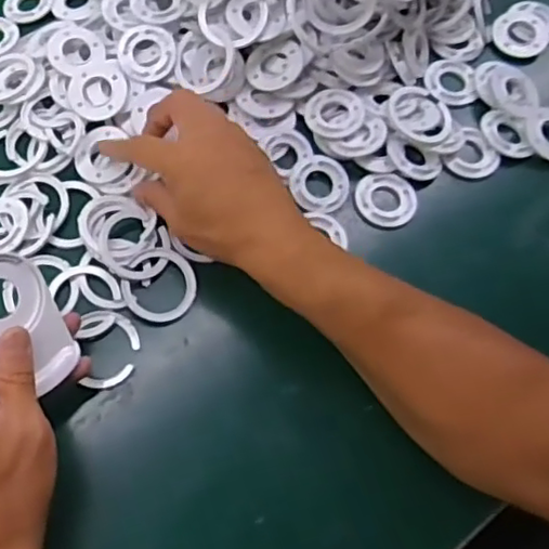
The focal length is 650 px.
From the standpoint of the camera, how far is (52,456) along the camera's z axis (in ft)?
1.118

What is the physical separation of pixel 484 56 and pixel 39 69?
366 millimetres

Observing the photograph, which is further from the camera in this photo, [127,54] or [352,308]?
[127,54]

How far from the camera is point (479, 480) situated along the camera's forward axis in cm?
40.1

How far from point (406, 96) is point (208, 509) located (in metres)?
0.332

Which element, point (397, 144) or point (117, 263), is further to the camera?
point (397, 144)

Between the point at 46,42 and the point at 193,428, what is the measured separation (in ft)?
1.020

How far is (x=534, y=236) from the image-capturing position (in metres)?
0.495

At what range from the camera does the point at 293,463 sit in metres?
0.419

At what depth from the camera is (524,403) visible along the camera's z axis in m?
0.381

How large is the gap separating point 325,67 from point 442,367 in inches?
9.64

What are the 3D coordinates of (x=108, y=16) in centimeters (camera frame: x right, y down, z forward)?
(-12.9, -20.0, 47.5)

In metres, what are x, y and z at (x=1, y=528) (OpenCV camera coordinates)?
(-0.137, 0.126, 0.319)

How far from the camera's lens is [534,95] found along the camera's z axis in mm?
535

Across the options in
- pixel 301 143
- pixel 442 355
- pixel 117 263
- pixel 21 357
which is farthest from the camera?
pixel 301 143

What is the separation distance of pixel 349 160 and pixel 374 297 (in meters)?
0.138

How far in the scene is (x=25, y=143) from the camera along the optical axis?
1.534 feet

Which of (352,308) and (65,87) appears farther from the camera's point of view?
(65,87)

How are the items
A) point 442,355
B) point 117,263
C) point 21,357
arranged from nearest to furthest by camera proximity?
point 21,357 → point 442,355 → point 117,263

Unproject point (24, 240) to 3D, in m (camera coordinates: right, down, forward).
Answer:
(-0.178, -0.025, 0.439)

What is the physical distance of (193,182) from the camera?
388mm

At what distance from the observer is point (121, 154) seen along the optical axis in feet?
1.444

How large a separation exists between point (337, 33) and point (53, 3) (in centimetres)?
24.1
